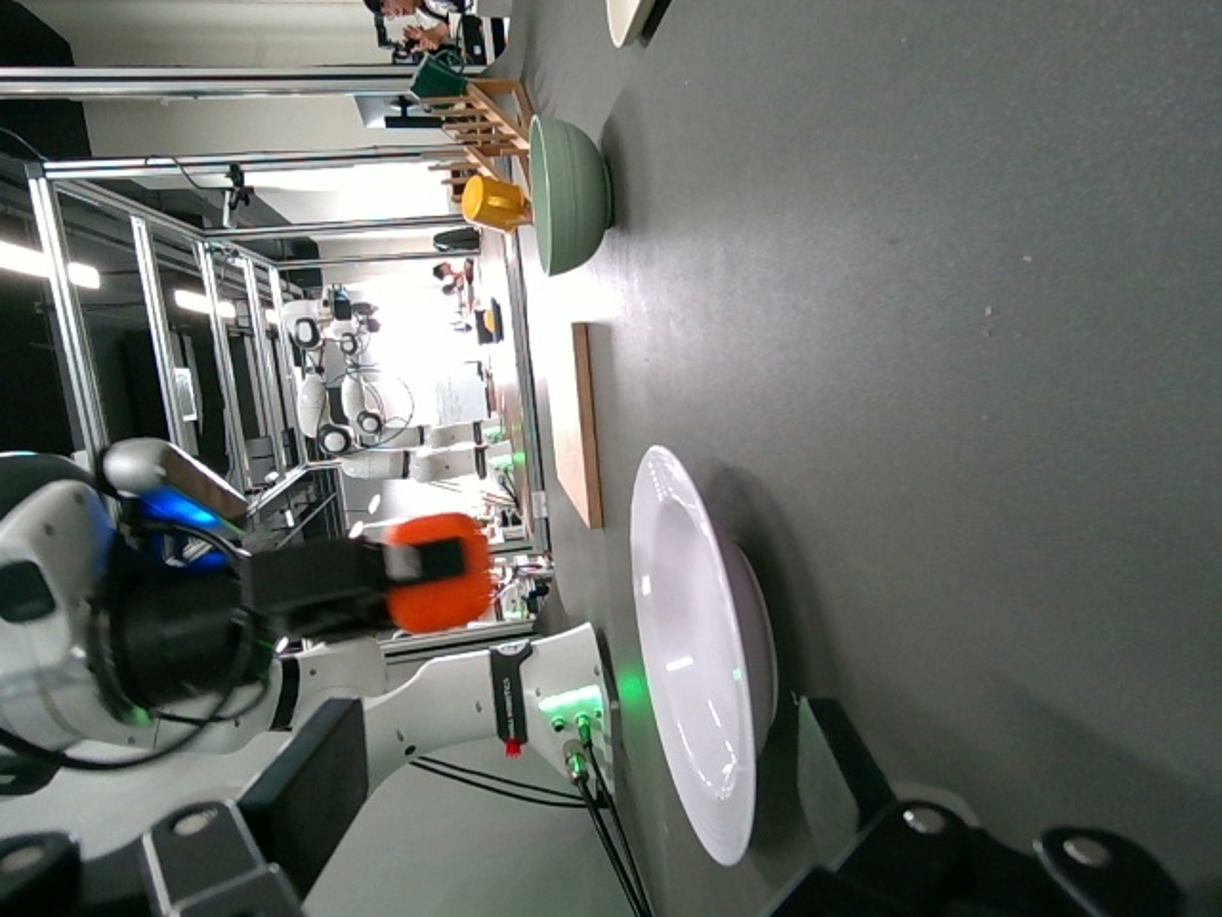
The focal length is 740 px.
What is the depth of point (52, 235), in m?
1.948
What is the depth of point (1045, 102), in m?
0.162
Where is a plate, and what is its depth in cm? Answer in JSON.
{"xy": [701, 616], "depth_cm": 44.0}
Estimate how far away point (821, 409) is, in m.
0.284
